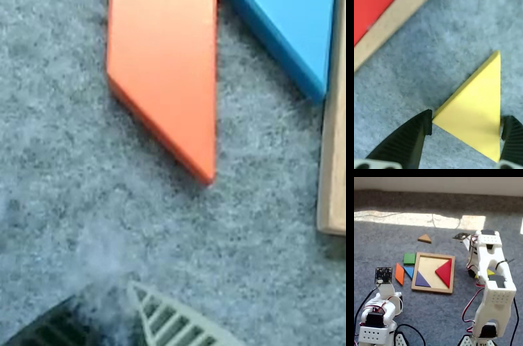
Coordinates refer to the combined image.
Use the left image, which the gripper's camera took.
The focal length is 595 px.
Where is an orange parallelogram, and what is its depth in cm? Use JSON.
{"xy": [163, 29], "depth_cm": 13.6}
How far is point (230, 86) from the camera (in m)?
0.145
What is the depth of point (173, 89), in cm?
13.4
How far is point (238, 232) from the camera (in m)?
0.140
